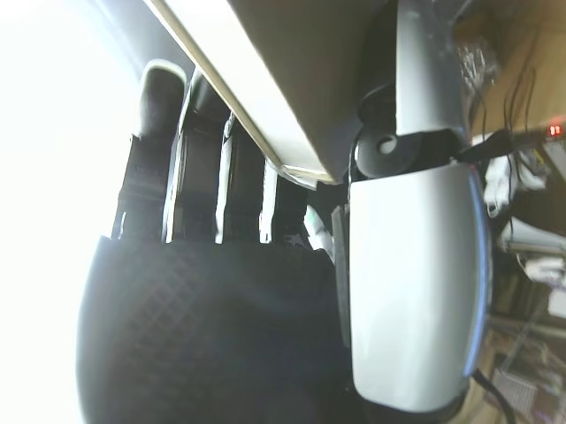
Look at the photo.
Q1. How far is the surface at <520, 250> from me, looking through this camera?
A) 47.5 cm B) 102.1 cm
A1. B) 102.1 cm

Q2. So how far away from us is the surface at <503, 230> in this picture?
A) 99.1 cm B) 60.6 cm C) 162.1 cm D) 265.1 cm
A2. A) 99.1 cm

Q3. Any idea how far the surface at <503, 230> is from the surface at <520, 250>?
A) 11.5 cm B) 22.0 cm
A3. A) 11.5 cm

